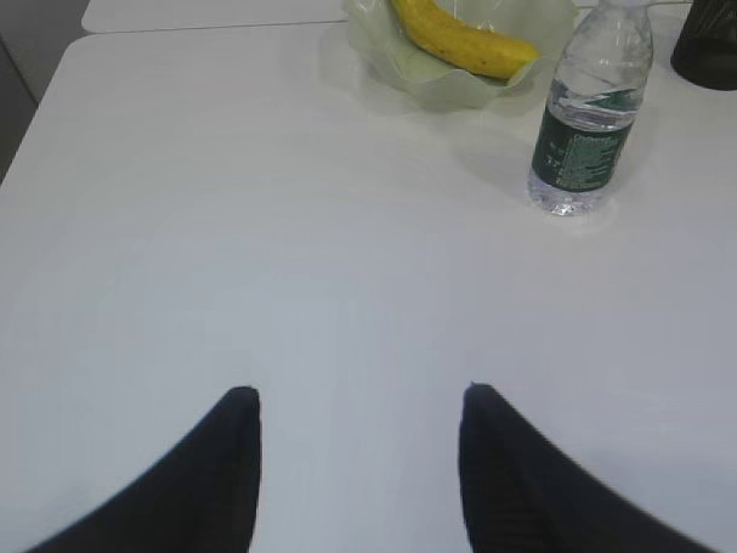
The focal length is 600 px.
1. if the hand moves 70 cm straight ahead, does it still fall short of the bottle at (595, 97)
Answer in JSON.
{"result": false}
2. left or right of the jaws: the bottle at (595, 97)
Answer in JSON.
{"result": "right"}
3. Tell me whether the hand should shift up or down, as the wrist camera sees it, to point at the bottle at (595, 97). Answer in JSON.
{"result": "up"}
